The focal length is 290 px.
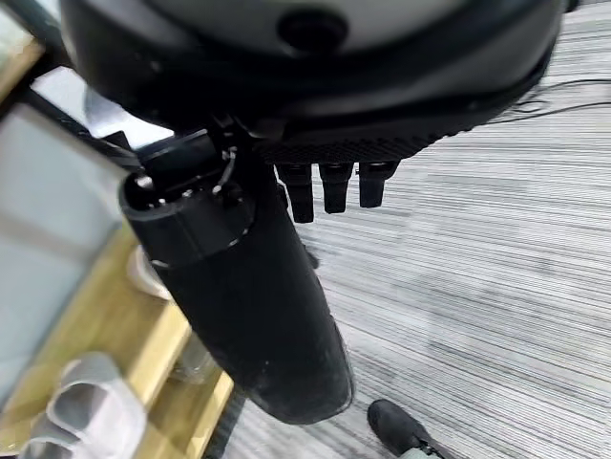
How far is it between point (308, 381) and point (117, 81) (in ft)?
0.30

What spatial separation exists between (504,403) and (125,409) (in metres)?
0.63

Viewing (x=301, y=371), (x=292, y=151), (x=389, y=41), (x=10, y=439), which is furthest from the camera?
(x=10, y=439)

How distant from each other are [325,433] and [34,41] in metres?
0.76

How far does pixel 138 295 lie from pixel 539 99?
1.05m

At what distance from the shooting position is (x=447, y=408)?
52.8cm

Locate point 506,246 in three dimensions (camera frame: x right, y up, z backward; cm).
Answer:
(43.1, -1.6, -61.3)

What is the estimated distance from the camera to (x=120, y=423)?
43.2 cm

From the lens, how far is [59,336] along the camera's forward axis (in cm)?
52.6

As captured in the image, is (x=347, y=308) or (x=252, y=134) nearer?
(x=252, y=134)

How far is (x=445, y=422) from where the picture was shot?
520 millimetres

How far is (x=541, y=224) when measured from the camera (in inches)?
23.83

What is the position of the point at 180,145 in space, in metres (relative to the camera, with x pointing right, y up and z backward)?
(-0.025, 0.019, -0.059)

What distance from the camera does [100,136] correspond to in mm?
63

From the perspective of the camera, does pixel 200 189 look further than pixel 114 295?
No

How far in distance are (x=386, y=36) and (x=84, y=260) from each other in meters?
0.67

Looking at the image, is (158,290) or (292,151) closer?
(292,151)

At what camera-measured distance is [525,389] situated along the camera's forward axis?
0.50 m

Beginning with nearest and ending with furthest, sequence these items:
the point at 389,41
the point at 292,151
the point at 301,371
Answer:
the point at 389,41, the point at 292,151, the point at 301,371

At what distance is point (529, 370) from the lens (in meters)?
0.51

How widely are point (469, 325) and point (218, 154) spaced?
0.65 meters

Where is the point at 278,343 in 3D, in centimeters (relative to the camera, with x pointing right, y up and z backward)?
(-0.7, -3.0, -8.2)

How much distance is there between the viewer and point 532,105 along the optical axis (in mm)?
727
